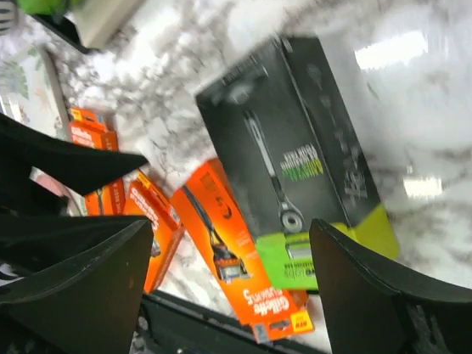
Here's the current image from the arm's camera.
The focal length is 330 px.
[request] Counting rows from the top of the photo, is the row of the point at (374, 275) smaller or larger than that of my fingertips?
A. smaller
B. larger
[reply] B.
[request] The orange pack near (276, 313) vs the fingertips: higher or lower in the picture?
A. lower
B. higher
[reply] A.
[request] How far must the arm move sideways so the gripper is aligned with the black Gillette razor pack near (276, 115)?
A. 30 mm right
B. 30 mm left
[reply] A.
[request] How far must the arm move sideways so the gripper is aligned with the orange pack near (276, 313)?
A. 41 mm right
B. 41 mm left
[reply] A.
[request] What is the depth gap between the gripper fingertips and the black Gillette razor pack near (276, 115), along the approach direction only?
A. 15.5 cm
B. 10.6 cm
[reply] B.
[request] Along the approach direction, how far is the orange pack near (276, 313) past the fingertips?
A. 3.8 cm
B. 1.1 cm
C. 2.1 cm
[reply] A.
